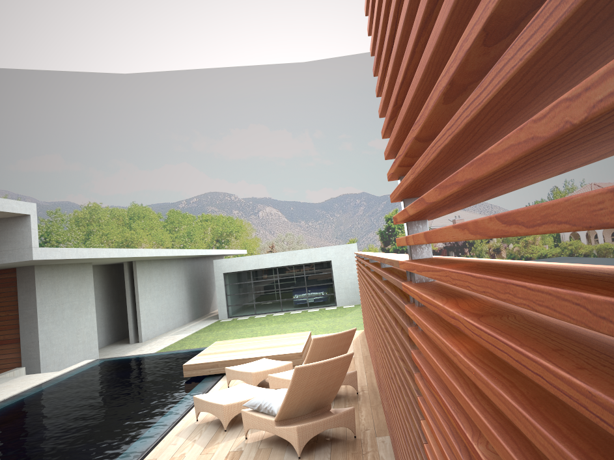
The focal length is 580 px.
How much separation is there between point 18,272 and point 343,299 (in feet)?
50.5

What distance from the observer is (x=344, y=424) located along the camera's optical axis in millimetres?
5659

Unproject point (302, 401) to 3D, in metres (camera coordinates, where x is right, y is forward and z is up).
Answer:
(-0.04, 5.61, -1.62)

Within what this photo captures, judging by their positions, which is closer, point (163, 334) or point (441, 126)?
point (441, 126)

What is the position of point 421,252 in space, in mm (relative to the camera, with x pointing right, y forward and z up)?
(421, 2131, -80)

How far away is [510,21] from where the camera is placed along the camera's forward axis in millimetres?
680

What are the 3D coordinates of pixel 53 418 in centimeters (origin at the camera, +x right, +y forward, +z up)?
(-348, 811, -259)

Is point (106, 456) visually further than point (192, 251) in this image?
No

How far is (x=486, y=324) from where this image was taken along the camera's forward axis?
96 cm

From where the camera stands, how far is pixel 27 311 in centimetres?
1439

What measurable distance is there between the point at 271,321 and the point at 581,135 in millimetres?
23624

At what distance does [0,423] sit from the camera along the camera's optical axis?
323 inches

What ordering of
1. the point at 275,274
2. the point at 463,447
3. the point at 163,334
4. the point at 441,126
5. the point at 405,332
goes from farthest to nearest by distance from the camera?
the point at 275,274 → the point at 163,334 → the point at 405,332 → the point at 463,447 → the point at 441,126

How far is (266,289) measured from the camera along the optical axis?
1072 inches

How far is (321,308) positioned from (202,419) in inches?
784

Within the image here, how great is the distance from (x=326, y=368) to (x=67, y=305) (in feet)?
40.8

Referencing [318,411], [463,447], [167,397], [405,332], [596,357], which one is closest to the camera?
[596,357]

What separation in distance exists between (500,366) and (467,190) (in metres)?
0.32

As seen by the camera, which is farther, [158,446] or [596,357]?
[158,446]

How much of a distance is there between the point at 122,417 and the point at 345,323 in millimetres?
12921

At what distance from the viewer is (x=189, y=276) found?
28.4m

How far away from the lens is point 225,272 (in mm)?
27224

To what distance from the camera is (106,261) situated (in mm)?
18752
